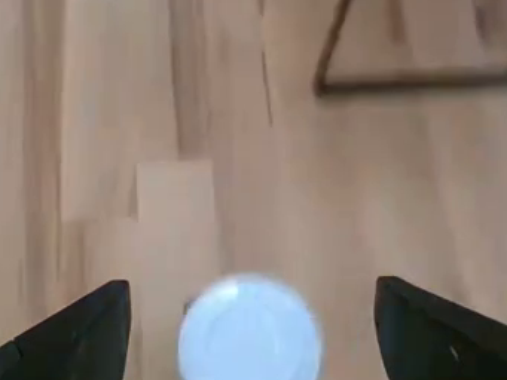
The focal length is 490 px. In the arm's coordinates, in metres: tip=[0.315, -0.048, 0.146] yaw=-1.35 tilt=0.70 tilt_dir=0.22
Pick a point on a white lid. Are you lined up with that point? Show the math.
White lid: at (252, 340)
Where the gripper would land if lowered straight down: (244, 324)
Gap right in the image ≈ 0.002 m
Gap up in the image ≈ -0.005 m
Image right, in the arm's axes = (cos(yaw), sin(yaw)) = (cos(-1.35), sin(-1.35)) = (0.219, -0.976)
Image up, in the arm's axes = (-sin(yaw), cos(yaw)) = (0.976, 0.219)
Move = gap right · image right + gap up · image up = 0.002 · (0.219, -0.976) + (-0.005) · (0.976, 0.219) = (-0.004, -0.003) m
Goal = tip + move = (0.315, -0.048) + (-0.004, -0.003) = (0.311, -0.051) m
Distance to move = √((-0.004)² + (-0.003)²) = 0.005 m
Lined up (within 0.02 m)? 0.005 < 0.02, so yes
